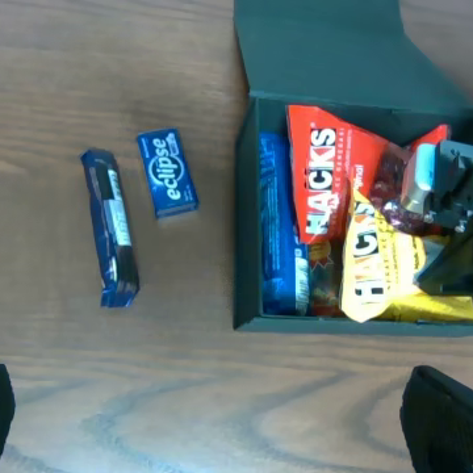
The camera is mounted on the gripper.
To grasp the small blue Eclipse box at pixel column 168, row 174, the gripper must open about 3.7 centimetres.
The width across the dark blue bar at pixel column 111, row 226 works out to 3.0 centimetres.
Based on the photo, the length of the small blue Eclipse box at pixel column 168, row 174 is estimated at 8.0 centimetres.
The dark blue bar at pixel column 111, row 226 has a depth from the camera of 35.0 centimetres.
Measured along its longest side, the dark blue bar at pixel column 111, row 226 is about 13.9 centimetres.
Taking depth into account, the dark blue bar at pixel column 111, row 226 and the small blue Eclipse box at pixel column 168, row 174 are 7.1 centimetres apart.
